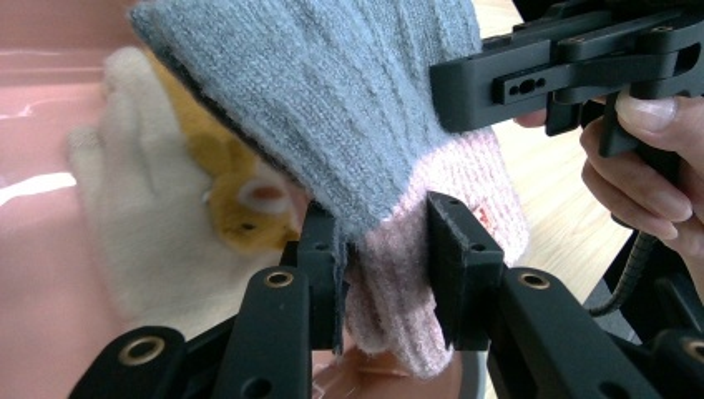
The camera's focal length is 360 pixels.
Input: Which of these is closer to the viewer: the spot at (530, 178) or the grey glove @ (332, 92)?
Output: the grey glove @ (332, 92)
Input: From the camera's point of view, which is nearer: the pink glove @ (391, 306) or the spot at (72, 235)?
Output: the pink glove @ (391, 306)
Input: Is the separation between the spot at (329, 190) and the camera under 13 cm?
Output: yes
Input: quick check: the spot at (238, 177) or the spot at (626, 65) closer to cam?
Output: the spot at (626, 65)
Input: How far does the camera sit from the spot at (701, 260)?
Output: about 18.6 cm
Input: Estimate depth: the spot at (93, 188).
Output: about 18.2 cm
